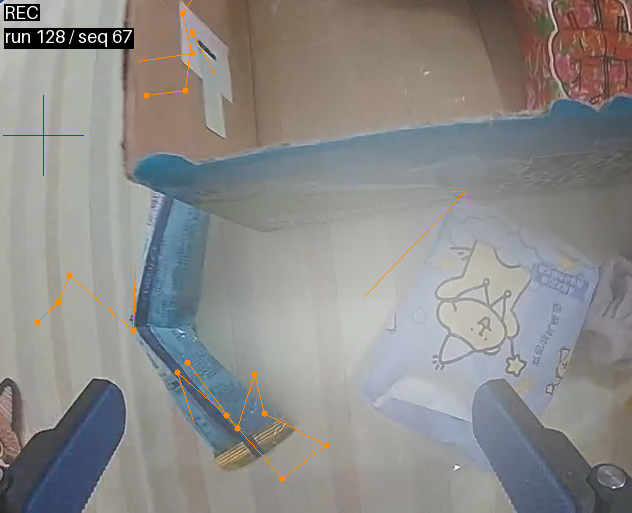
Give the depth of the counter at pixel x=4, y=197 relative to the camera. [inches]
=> 9.6 inches
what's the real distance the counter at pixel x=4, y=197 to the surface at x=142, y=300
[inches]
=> 6.4 inches
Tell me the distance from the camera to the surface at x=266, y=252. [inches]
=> 8.0 inches
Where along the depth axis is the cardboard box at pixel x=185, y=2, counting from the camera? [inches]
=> 5.5 inches
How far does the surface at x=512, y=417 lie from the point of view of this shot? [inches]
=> 3.3 inches
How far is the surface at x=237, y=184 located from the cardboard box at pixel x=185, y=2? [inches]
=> 3.3 inches
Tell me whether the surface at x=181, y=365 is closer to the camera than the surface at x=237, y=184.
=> no
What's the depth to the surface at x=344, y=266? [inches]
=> 7.7 inches
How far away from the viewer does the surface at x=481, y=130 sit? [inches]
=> 3.6 inches
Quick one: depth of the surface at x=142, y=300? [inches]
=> 7.0 inches
